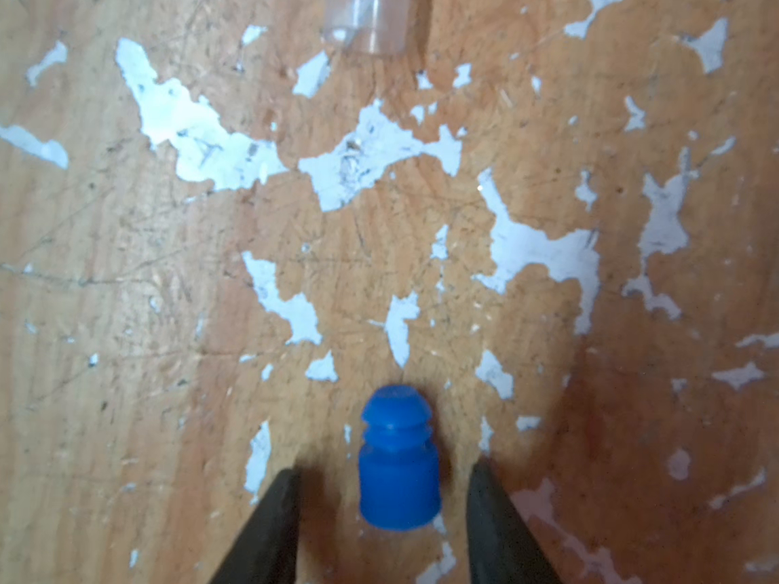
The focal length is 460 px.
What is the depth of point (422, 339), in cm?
9.6
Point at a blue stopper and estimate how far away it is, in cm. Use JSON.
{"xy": [399, 461], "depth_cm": 8.5}
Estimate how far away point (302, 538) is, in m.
0.100
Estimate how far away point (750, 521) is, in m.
0.100
